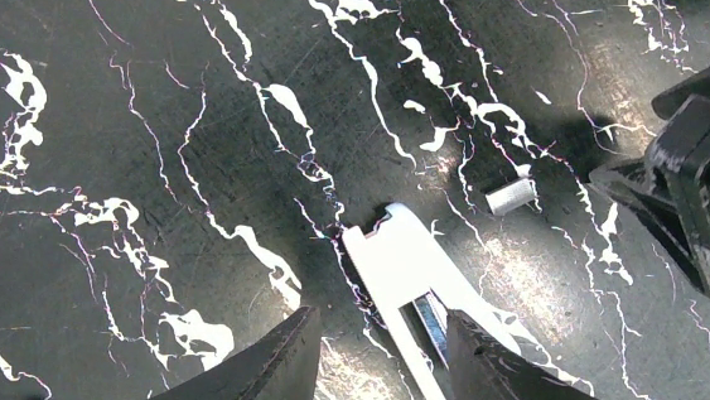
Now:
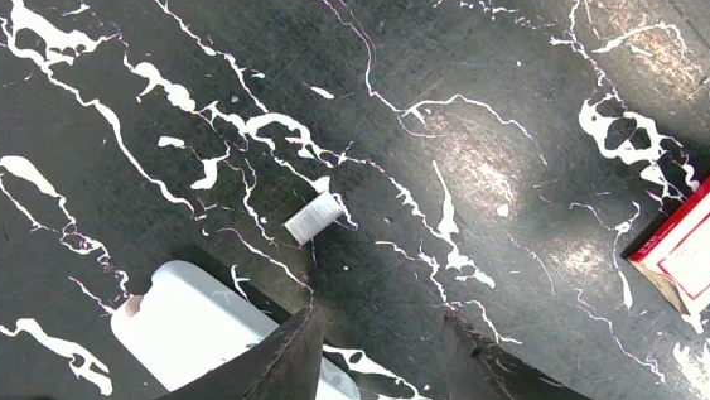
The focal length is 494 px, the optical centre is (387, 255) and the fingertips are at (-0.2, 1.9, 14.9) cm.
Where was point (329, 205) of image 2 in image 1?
[525, 188]
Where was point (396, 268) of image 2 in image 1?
[561, 252]
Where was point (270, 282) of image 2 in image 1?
[461, 240]
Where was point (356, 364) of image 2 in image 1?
[509, 325]
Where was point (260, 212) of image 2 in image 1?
[469, 181]
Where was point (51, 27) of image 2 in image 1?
out of view
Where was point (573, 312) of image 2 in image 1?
[685, 319]
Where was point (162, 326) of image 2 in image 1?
[391, 252]
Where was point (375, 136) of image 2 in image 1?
[572, 142]
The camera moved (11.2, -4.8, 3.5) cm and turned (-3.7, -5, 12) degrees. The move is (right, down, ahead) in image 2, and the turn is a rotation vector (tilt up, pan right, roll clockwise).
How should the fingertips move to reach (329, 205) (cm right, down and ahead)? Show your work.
Same point in image 1: (525, 188)
Lens distortion: small
Without the rotation = (525, 188) rotated by (3.7, 5, -12) degrees = (553, 120)
Shift in x = 553 - 329 = 224 px
Pixels from centre = 553 - 387 = 166 px
Depth = (focal length * move right - pixels from centre * move ahead) / shift = (494 * 11.2 - 166 * 3.5) / 224 = (5532.8 - 581) / 224 = 4951.8 / 224 = 22.1 cm
Right of the camera = (x - centre x) * depth / focal length = (329 - 387) * 22.1 / 494 = -2.6 cm
Down from the camera = (y - centre y) * depth / focal length = (205 - 255) * 22.1 / 494 = -2.2 cm
From the fingertips = (right, down, depth) - fingertips = (-2.6, -2.2, 22.1) - (-0.2, 1.9, 14.9) = (-2.4, -4.1, 7.2) cm
Would closing now pinch that exact spot? no
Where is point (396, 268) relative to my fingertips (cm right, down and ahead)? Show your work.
Same point in image 1: (561, 252)
Lens distortion: small
Without the rotation = (561, 252) rotated by (3.7, 5, -12) degrees = (604, 177)
Shift in x = 604 - 396 = 208 px
Pixels from centre = 604 - 387 = 217 px
Depth = (focal length * move right - pixels from centre * move ahead) / shift = (494 * 11.2 - 217 * 3.5) / 208 = (5532.8 - 759.5) / 208 = 4773.3 / 208 = 22.9 cm
Right of the camera = (x - centre x) * depth / focal length = (396 - 387) * 22.9 / 494 = 0.4 cm
Down from the camera = (y - centre y) * depth / focal length = (268 - 255) * 22.9 / 494 = 0.6 cm
From the fingertips = (right, down, depth) - fingertips = (0.4, 0.6, 22.9) - (-0.2, 1.9, 14.9) = (0.6, -1.3, 8.0) cm
Would closing now pinch that exact spot? no
